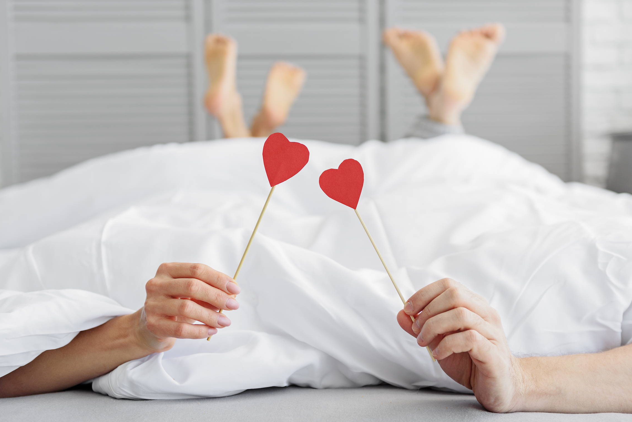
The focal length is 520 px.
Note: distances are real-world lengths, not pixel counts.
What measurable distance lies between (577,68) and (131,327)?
263cm

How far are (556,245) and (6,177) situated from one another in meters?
2.62

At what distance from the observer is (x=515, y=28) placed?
2.56 meters

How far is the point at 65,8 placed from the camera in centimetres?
249

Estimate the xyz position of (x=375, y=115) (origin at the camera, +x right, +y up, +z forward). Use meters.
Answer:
(0.29, 0.47, 2.57)

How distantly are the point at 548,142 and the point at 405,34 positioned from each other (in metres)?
1.14

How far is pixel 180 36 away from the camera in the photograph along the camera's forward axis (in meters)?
2.50

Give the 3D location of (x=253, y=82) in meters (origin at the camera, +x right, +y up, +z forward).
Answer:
(-0.31, 0.63, 2.54)

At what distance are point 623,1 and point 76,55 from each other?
274cm

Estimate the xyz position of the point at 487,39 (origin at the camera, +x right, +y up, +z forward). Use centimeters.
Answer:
(59, 59, 178)

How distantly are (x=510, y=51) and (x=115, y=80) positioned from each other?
6.41 ft

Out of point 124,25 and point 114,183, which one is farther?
point 124,25

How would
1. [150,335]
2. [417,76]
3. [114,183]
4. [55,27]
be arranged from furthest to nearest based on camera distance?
1. [55,27]
2. [417,76]
3. [114,183]
4. [150,335]

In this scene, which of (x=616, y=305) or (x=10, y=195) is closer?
(x=616, y=305)

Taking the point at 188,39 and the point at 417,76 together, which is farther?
the point at 188,39

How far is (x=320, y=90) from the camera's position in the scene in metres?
2.58

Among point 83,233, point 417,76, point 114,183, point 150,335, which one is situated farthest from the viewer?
point 417,76

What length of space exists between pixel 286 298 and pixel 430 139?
2.78ft

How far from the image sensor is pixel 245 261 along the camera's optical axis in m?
0.71

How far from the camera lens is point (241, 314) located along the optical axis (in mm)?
694

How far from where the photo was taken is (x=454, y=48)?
1.78m

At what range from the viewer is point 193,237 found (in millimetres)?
759

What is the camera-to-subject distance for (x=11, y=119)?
252 centimetres
